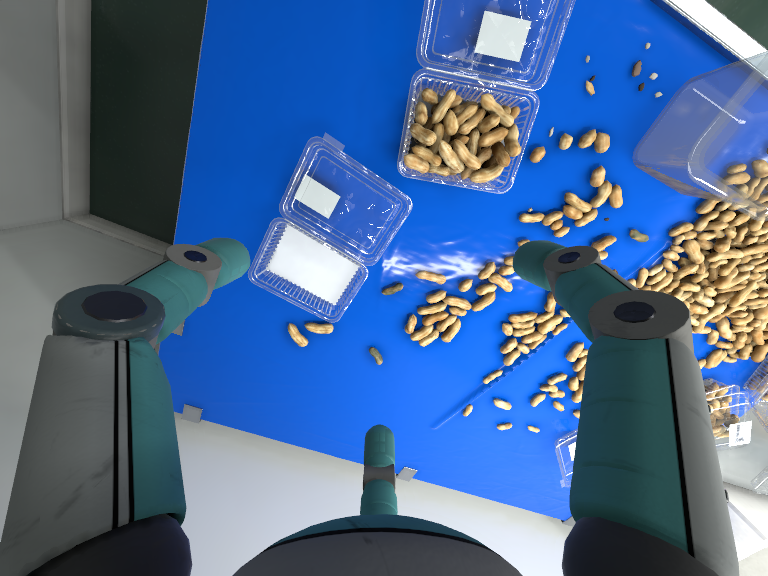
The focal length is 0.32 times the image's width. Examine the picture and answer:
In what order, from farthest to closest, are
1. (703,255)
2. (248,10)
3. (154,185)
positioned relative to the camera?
(154,185)
(703,255)
(248,10)

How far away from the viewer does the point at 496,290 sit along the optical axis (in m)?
0.513

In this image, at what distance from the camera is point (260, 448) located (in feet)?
2.318

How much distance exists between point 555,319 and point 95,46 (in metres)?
1.717

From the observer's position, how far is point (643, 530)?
4.5 cm

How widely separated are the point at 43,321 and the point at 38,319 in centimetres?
1.4

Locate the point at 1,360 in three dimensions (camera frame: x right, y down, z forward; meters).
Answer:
(-0.886, 0.168, 0.632)

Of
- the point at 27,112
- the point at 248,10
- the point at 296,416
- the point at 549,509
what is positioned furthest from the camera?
the point at 27,112

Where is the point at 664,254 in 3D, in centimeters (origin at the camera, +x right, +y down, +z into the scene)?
(48.9, -5.8, 47.6)

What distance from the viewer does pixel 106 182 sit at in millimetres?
1172

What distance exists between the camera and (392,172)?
0.427 m

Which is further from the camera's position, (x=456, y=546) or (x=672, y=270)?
(x=672, y=270)

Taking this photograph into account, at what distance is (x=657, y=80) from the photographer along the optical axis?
380 mm

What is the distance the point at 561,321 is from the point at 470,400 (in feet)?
0.840

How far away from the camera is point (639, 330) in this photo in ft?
0.238

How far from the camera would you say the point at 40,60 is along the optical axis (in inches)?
34.62

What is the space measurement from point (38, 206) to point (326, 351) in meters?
1.354

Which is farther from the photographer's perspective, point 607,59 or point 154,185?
point 154,185

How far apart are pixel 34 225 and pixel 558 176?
67.69 inches

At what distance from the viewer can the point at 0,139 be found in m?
0.862

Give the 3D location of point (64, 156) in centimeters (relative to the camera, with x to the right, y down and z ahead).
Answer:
(-122.3, -50.3, 104.4)

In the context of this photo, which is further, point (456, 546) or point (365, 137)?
point (365, 137)

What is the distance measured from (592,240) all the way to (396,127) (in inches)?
15.11
